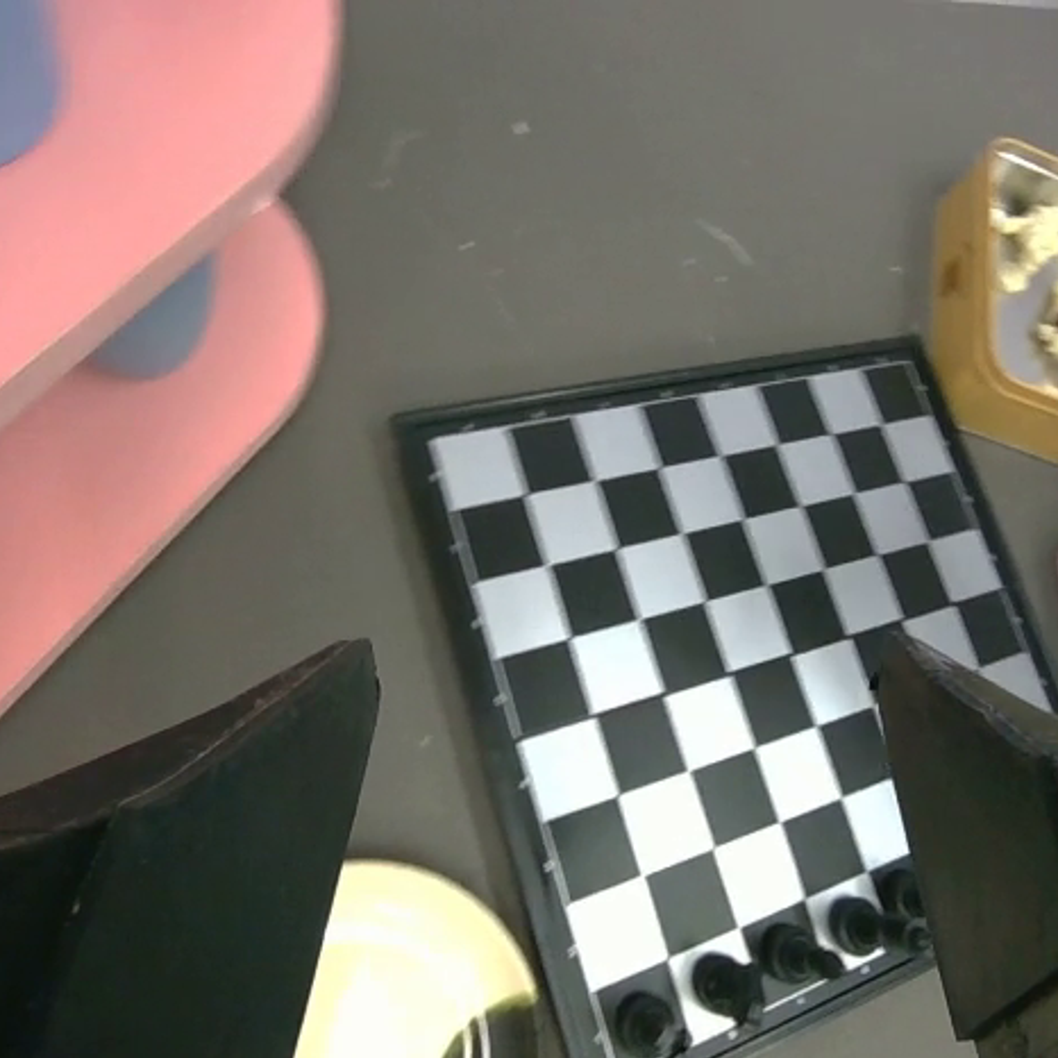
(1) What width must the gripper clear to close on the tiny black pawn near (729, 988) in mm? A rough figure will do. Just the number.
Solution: 22
